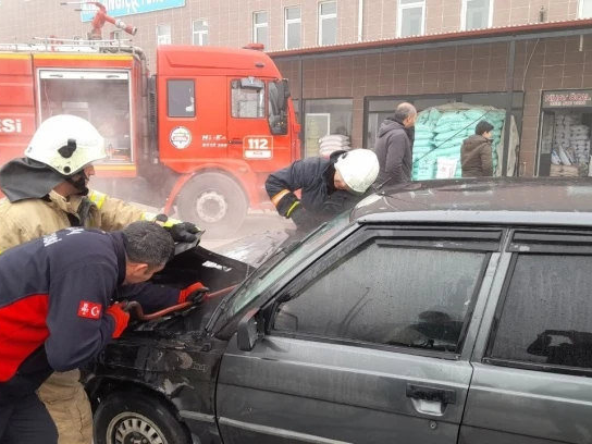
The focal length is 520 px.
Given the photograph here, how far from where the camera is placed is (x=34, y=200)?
221 centimetres

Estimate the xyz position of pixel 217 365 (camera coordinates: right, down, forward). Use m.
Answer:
(-0.30, 0.54, 1.95)

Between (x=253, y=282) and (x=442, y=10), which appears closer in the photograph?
(x=253, y=282)

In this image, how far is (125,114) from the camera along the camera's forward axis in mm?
7362

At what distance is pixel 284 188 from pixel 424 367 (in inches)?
93.8

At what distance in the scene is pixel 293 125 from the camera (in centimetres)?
783

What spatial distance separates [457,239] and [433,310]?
24 cm

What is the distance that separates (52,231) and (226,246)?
1415 mm

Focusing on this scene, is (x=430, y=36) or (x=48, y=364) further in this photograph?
(x=430, y=36)

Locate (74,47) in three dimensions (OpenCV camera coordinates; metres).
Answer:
(-3.05, -2.41, 6.98)

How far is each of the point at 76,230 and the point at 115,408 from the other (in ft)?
2.96

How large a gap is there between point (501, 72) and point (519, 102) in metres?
0.68

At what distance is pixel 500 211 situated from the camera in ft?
5.71

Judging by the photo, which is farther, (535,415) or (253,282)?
(253,282)

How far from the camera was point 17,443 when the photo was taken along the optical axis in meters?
1.94

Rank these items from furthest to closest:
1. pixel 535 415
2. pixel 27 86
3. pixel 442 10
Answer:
pixel 442 10
pixel 27 86
pixel 535 415

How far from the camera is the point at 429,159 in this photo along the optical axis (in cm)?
1013

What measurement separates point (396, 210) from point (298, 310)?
1.64 feet

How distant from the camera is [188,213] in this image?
7558mm

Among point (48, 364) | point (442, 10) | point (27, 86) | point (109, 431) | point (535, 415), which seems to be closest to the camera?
point (535, 415)

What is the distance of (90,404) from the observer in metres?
2.38

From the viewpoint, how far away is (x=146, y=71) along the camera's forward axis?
7.62 metres

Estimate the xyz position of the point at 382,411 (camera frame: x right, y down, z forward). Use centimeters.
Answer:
(27, 60, 168)
